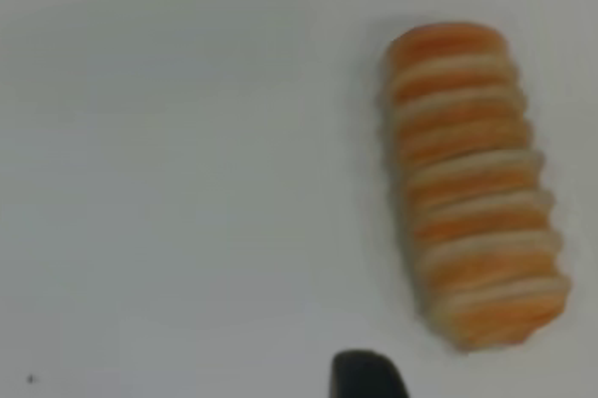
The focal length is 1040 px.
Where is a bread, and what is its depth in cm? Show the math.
Location: (476, 184)
Endpoints: (433, 25), (505, 345)
Apparent size = √((505 − 433)² + (345 − 25)²) = 328 px
True size ≈ 14.9 cm
Depth = focal length × true size ÷ apparent size = 1040 × 14.9 ÷ 328 = 47.2 cm
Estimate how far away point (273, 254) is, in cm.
48.8
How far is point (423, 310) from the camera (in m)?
0.476
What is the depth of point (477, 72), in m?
0.468
